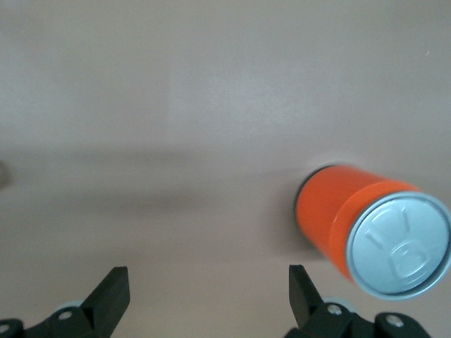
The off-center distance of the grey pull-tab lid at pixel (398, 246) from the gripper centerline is 26 cm to the right.
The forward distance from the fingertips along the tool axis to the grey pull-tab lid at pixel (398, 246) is 21 cm.
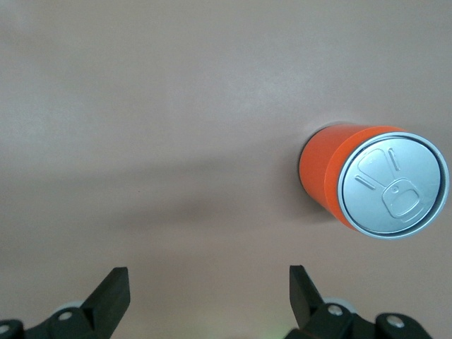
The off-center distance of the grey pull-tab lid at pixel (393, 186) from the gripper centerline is 26 cm to the right.
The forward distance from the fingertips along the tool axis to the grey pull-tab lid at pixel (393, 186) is 24 cm.
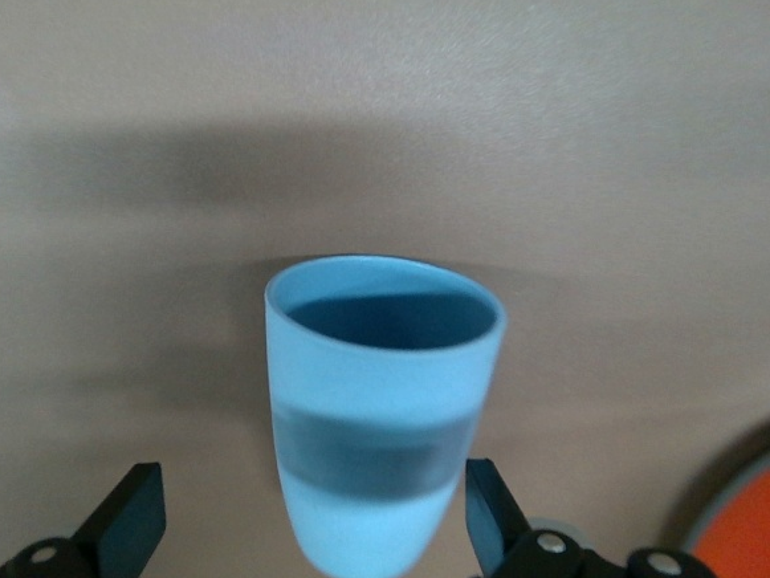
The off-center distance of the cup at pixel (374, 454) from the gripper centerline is 2 cm to the right.
